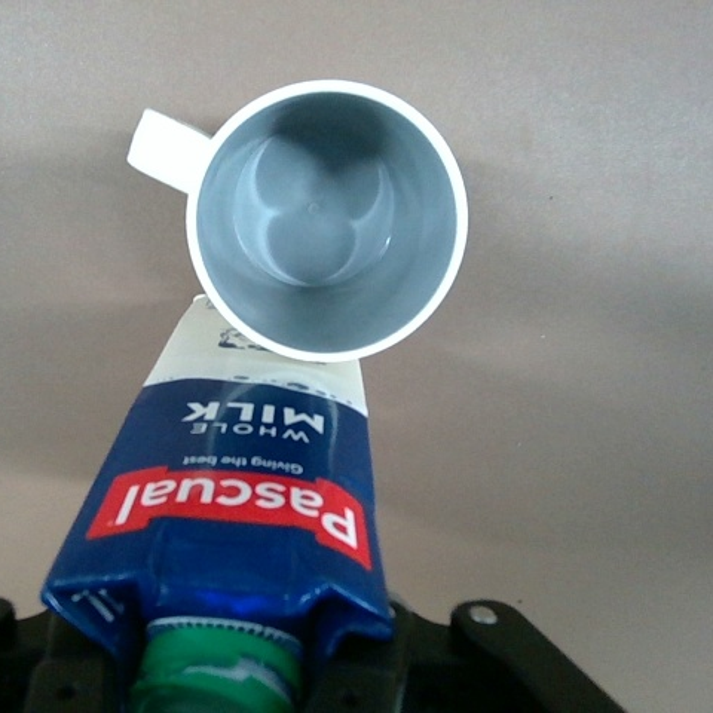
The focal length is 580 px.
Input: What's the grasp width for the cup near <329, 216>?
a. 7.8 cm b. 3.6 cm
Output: a. 7.8 cm
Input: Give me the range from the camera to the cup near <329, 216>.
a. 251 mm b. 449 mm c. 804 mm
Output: a. 251 mm
